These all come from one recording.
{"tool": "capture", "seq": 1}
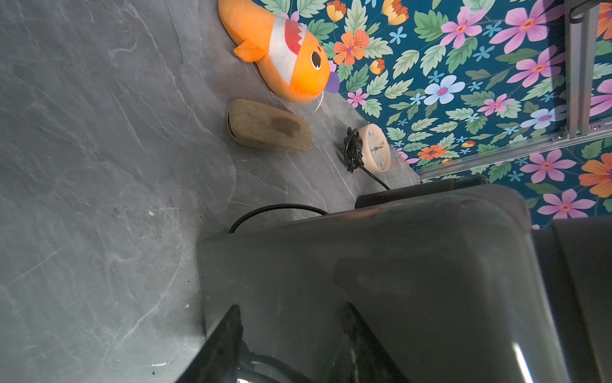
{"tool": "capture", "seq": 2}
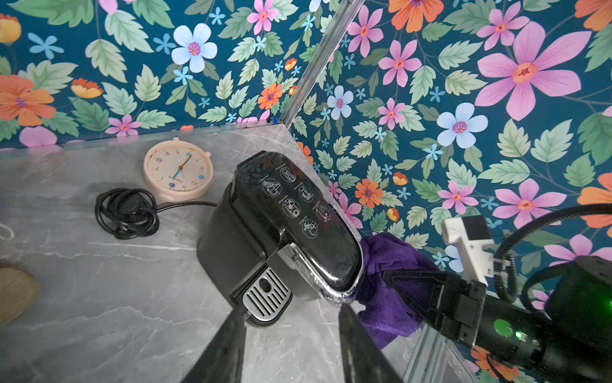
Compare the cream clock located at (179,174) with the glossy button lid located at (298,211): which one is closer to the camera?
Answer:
The glossy button lid
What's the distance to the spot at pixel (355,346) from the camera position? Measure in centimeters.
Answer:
Roughly 7.0 cm
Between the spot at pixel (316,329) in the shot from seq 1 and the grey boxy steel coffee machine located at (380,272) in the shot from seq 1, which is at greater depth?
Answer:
The spot at pixel (316,329) in the shot from seq 1
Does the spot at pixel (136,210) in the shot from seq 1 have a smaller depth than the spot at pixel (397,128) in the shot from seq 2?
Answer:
Yes
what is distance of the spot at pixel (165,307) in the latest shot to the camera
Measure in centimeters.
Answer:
Roughly 34.1 cm
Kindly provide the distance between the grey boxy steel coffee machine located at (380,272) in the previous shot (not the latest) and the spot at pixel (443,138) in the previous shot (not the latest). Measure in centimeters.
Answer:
Roughly 79.5 cm
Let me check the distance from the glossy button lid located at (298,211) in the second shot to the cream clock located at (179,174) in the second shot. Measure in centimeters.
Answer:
Roughly 30.4 cm
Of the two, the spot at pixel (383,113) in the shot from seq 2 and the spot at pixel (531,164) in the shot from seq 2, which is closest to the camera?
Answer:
The spot at pixel (531,164) in the shot from seq 2
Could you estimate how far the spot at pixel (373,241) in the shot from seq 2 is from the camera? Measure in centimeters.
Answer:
Roughly 30.9 cm
